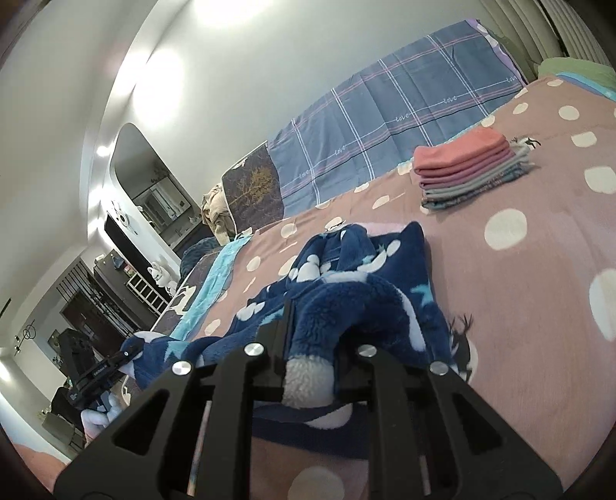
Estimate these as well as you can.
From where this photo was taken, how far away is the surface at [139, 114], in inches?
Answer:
64.7
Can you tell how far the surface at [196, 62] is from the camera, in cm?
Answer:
122.7
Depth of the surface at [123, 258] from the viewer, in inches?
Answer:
137.5
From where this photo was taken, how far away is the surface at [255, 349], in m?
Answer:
0.080
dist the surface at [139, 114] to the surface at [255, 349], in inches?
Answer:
103.8
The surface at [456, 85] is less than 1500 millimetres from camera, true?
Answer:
Yes
